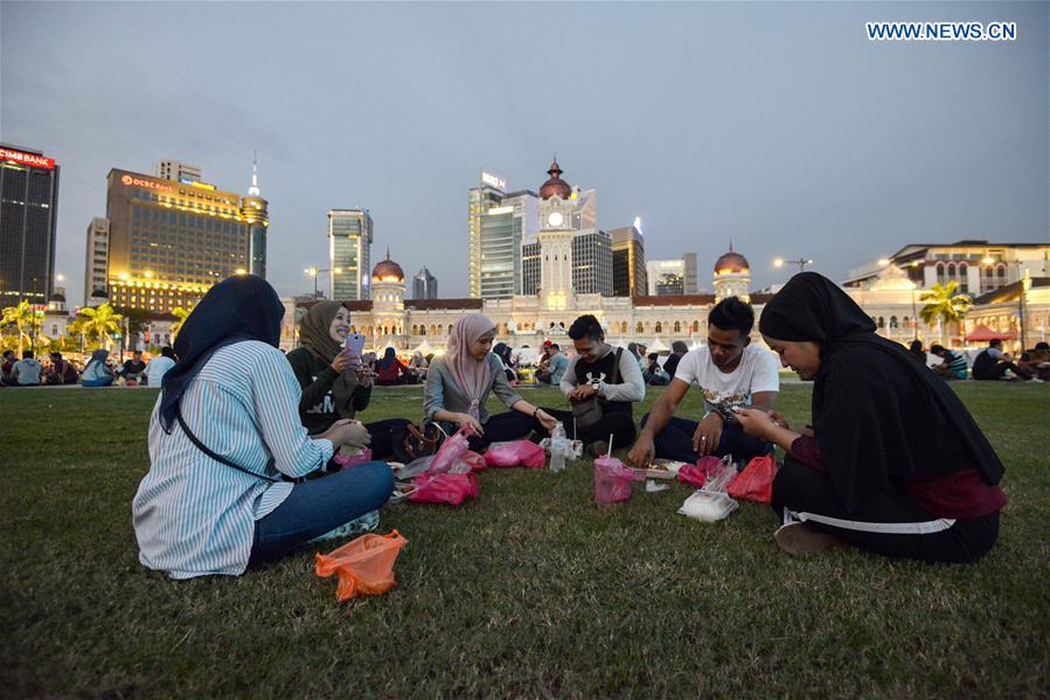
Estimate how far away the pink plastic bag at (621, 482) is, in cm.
303.7
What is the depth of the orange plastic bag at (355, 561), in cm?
188.1
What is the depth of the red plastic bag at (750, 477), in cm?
304.3
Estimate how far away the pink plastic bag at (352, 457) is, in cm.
372.9
